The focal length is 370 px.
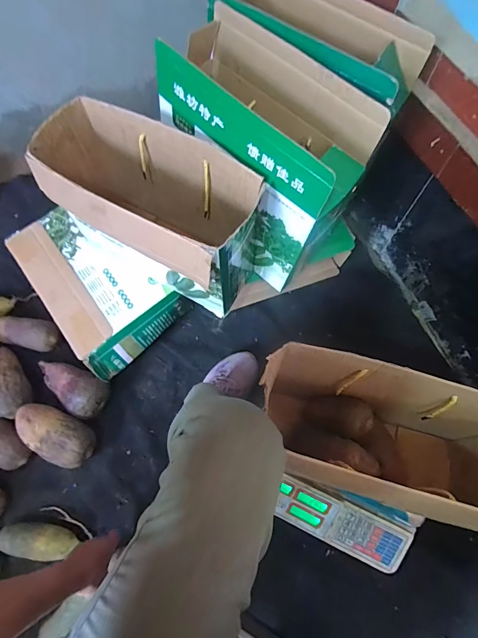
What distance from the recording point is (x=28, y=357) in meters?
0.79

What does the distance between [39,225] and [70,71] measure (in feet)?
1.37

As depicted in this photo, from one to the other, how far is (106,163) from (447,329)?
80.6 centimetres

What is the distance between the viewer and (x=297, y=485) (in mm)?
686

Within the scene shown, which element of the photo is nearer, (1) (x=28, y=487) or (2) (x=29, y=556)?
(2) (x=29, y=556)

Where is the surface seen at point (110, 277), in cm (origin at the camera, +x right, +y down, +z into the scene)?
(-28.2, -9.2, 79.1)

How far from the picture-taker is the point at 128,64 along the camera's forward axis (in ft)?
3.14

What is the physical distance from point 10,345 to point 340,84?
78.2cm

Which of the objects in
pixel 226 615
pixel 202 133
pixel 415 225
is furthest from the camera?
pixel 415 225

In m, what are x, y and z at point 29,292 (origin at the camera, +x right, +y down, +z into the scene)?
(-0.500, -0.065, 0.863)

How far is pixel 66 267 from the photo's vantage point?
799mm

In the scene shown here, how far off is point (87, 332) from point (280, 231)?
0.44 m

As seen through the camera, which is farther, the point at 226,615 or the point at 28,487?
the point at 28,487

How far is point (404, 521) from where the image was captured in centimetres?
65.2

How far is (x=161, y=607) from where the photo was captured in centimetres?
29.8

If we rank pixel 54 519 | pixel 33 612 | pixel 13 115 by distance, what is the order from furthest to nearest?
pixel 13 115, pixel 54 519, pixel 33 612

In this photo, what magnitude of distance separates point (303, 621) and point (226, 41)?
3.286ft

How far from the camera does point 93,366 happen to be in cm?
74.7

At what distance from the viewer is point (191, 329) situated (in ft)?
2.82

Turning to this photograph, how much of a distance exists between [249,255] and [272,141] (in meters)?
0.27

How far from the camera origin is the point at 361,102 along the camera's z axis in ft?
1.73

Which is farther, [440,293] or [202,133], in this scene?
[440,293]

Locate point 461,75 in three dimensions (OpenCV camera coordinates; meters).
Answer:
(0.345, -0.378, 0.574)
